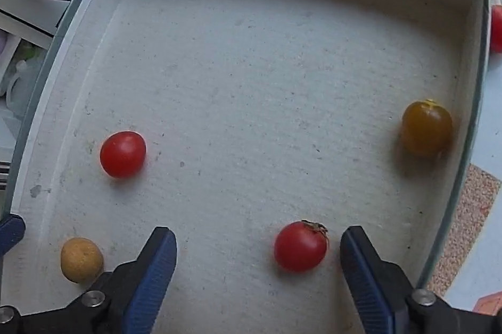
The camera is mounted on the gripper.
<question>Dragging the mouse pointer from the tan round fruit near (80,254) to the red cherry tomato near (302,242) in this image, which way would it move, left or right?
A. left B. right</question>
<answer>B.</answer>
<question>Suppose the camera faces due south. Is the red cherry tomato near (302,242) on the west or east side of the tan round fruit near (80,254)?
A. west B. east</question>
<answer>A.</answer>
